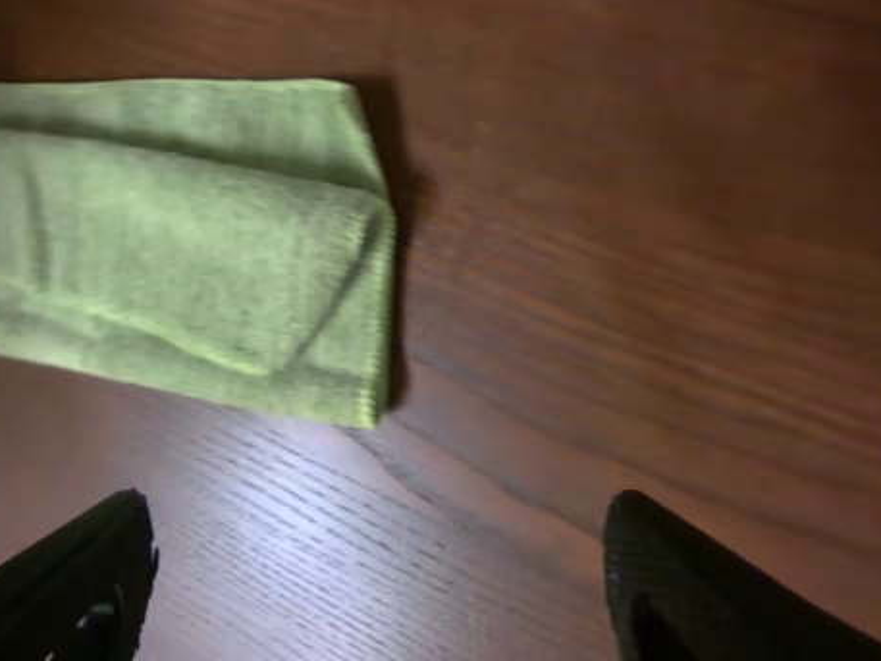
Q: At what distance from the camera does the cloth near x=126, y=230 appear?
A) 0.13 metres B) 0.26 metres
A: B
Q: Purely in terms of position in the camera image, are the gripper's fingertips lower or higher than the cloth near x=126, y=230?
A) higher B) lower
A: B
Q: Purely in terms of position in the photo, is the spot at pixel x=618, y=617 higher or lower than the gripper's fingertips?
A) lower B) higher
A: A
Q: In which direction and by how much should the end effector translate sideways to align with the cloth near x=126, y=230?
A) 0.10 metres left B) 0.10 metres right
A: A
